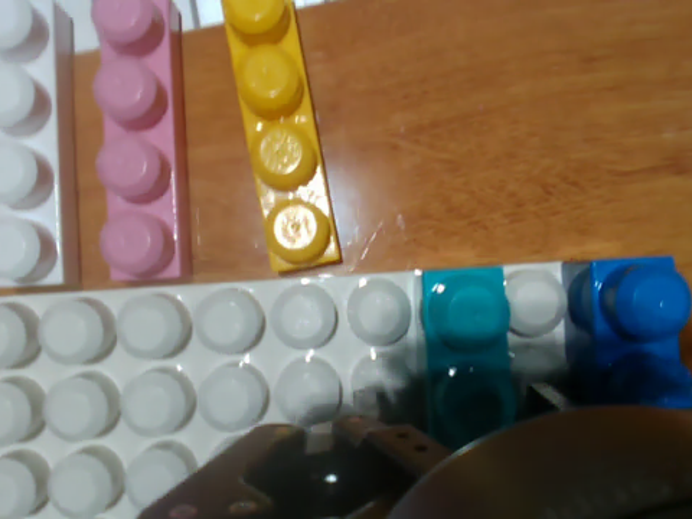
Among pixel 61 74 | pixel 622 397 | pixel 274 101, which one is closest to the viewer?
pixel 622 397

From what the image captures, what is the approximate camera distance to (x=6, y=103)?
27.1 centimetres

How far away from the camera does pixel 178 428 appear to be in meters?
0.279

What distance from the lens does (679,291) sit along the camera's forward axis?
8.94 inches

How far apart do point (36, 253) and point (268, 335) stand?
0.102 metres

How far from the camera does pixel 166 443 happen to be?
10.96 inches

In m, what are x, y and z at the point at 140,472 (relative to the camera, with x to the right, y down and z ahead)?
(-0.086, 0.089, 0.273)

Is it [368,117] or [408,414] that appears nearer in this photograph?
[408,414]

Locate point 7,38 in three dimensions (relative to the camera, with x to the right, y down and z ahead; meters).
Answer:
(-0.141, -0.092, 0.273)

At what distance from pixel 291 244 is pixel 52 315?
0.102m

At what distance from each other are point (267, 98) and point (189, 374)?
12.2 centimetres

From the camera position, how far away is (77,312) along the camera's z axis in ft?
0.879

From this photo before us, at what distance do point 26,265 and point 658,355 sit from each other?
25.0 cm

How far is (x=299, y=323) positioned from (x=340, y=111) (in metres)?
0.105

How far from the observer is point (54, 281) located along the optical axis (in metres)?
0.287

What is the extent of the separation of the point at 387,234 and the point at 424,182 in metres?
0.030

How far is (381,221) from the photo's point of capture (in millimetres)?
306

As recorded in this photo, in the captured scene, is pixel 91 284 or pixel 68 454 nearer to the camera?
pixel 68 454

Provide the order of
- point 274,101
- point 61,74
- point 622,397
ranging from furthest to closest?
1. point 61,74
2. point 274,101
3. point 622,397

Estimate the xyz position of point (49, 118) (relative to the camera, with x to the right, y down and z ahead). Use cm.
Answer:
(-13.1, -6.2, 28.9)

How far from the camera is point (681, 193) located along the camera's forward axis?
12.03 inches

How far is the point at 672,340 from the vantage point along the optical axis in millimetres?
240

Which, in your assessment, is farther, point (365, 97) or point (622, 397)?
point (365, 97)
